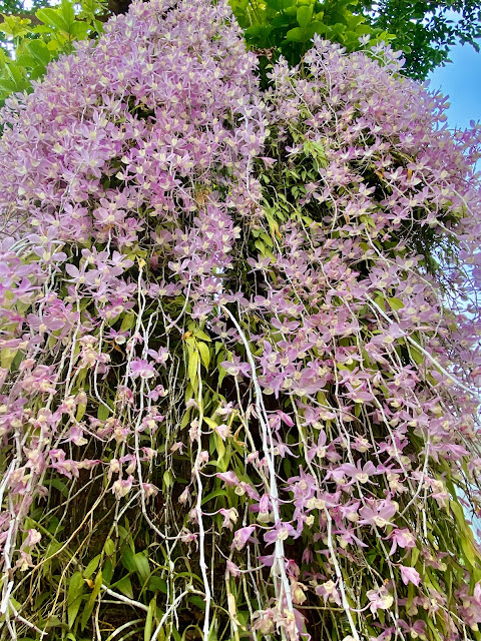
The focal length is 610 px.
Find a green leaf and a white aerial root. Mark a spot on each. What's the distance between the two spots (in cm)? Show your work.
Green leaf: pixel (91, 600), depth ≈ 90.9 cm
White aerial root: pixel (272, 474), depth ≈ 91.1 cm
Offset across the image ≈ 32.8 cm
Depth offset = 91.1 - 90.9 = 0.2 cm
Distance = √(offset across the image² + depth offset²) = √(32.8² + 0.2²) = 32.8 cm
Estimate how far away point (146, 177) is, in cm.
120.8
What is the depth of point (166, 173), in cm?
123.4
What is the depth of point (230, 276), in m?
1.313
